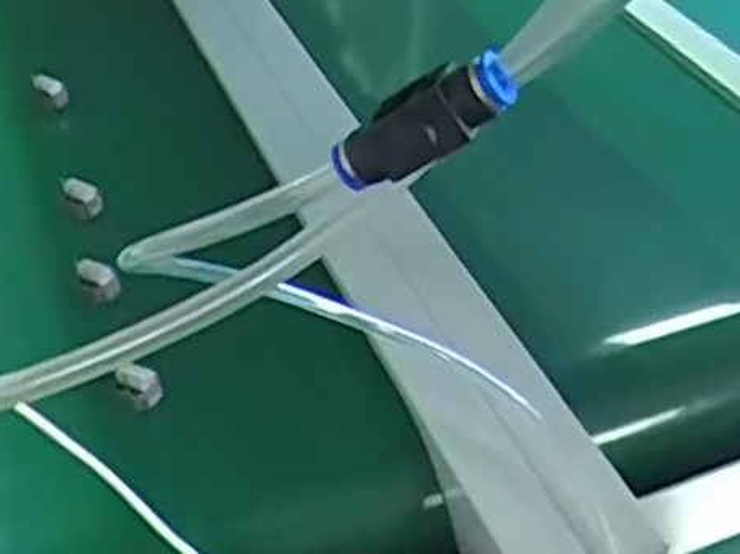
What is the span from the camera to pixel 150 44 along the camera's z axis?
37.20 inches

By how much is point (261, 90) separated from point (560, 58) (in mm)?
352

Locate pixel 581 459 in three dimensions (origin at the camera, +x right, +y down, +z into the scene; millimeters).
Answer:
(114, 99, 563)

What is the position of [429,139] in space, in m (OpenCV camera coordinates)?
(0.014, -0.032, 0.247)

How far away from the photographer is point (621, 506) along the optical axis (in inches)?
21.41

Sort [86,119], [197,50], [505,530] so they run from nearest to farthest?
[505,530] → [86,119] → [197,50]

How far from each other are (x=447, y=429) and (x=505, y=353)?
0.067 m

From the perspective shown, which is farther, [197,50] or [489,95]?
[197,50]

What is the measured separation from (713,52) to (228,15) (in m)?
0.438

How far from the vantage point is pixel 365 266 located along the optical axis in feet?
2.286

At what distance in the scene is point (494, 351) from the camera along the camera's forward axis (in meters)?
0.626

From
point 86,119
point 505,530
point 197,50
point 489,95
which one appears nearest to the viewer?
point 489,95

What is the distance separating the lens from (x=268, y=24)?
0.971m

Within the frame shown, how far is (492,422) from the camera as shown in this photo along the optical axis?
58.2 cm

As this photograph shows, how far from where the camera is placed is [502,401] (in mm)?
579

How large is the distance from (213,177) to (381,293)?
190mm

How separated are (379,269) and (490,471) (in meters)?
0.181

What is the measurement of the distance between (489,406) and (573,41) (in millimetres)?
588

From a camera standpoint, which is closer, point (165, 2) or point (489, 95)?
point (489, 95)

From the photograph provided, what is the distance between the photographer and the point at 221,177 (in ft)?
2.633

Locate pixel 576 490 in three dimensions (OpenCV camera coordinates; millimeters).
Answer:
(109, 113, 552)

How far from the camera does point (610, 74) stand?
40.15 inches

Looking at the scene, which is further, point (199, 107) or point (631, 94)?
point (631, 94)
